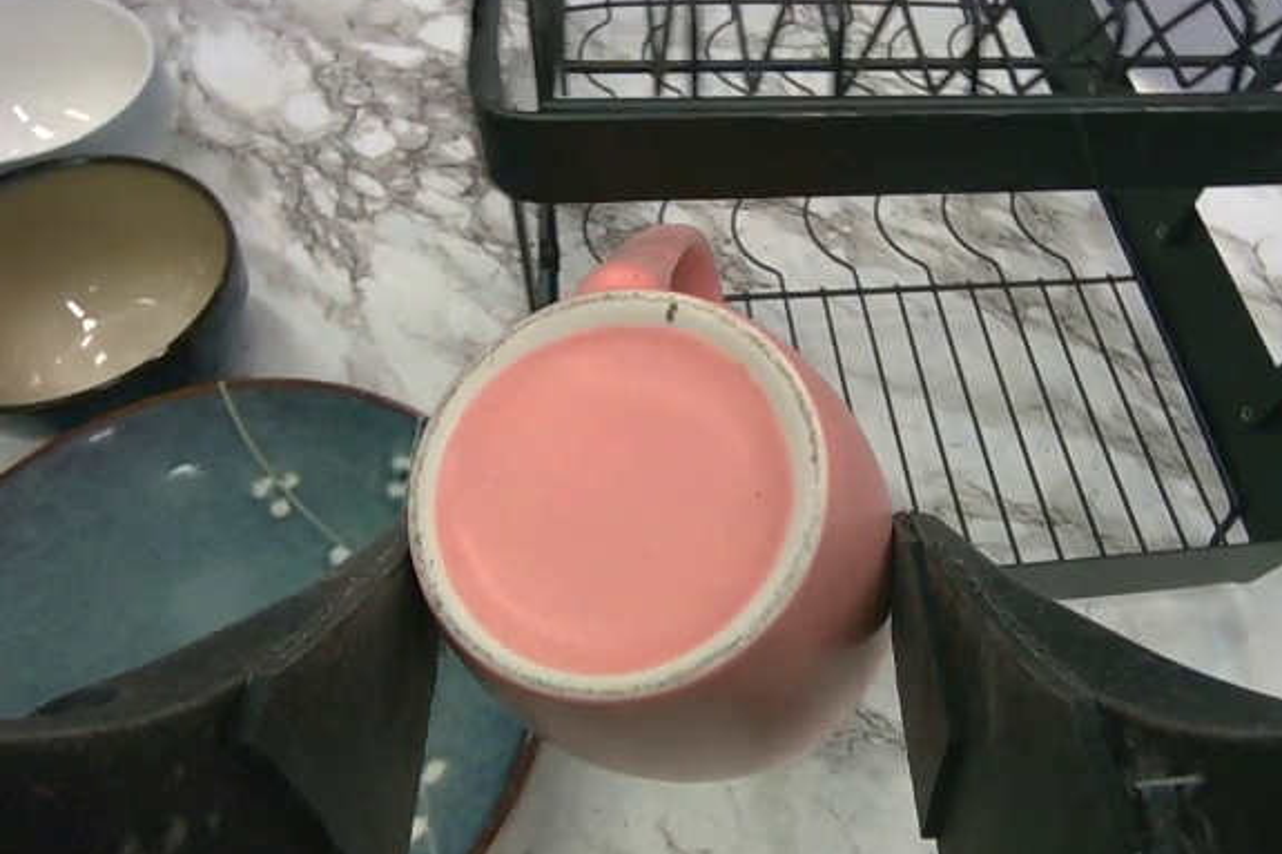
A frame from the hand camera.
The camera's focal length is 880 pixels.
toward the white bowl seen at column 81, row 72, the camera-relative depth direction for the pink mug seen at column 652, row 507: farther
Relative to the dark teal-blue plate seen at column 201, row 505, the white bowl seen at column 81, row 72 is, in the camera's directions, 0.123 m left, 0.198 m up and 0.107 m forward.
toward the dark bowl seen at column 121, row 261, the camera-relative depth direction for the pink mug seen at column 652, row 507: farther
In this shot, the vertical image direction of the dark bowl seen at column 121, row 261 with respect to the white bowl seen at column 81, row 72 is down.
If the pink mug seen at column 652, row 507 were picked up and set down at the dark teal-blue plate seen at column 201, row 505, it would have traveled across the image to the left.
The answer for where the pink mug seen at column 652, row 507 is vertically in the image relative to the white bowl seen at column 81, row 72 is down.
